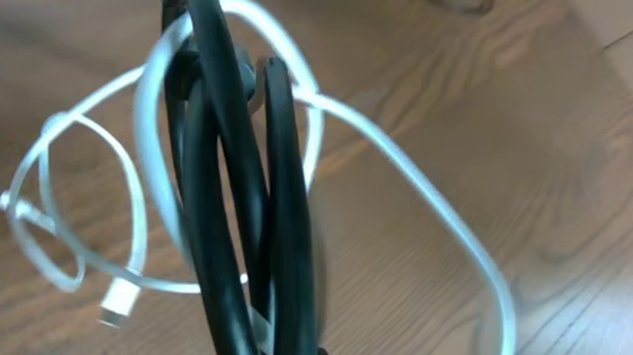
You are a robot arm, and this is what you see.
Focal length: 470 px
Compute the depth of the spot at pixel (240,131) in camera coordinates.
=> About 74mm.
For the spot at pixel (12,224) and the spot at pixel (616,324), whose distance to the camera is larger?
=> That would be the spot at pixel (616,324).
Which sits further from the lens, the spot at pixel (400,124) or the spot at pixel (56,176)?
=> That's the spot at pixel (400,124).
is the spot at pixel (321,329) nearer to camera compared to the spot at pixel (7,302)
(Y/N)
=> N
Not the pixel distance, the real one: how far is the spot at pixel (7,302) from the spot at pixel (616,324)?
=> Close to 583mm.
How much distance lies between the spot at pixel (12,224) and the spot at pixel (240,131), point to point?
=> About 257mm.
